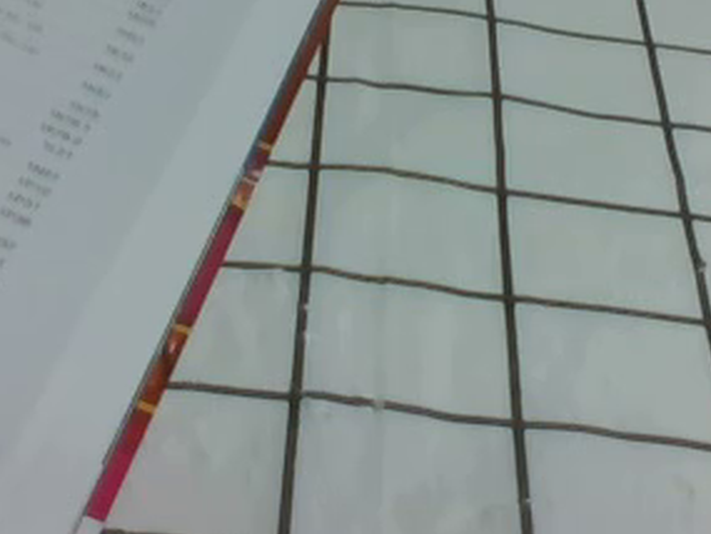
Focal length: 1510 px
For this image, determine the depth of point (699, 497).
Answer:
About 31.4 cm.
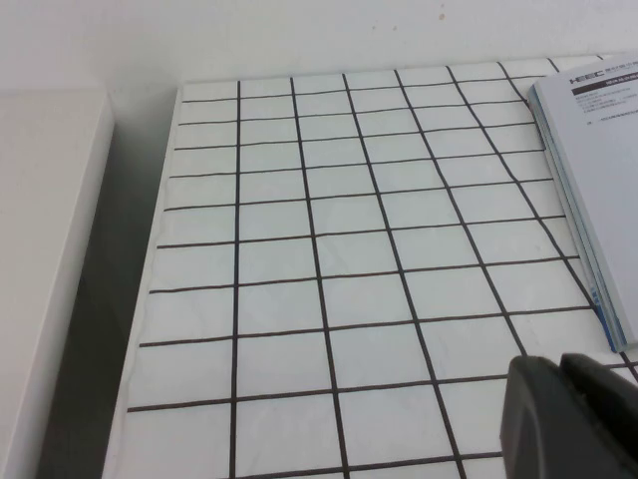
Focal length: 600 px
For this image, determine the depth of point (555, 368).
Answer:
About 10.3 cm.
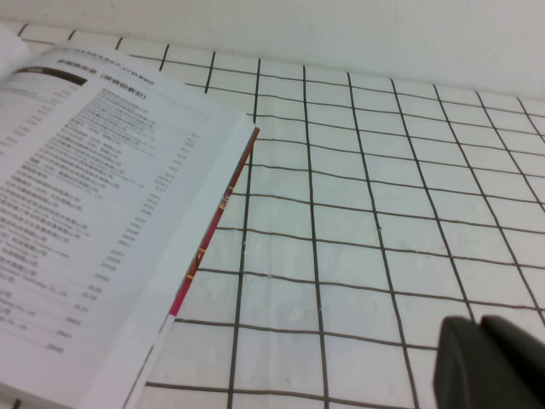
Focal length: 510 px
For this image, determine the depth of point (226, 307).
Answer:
About 29.5 cm.
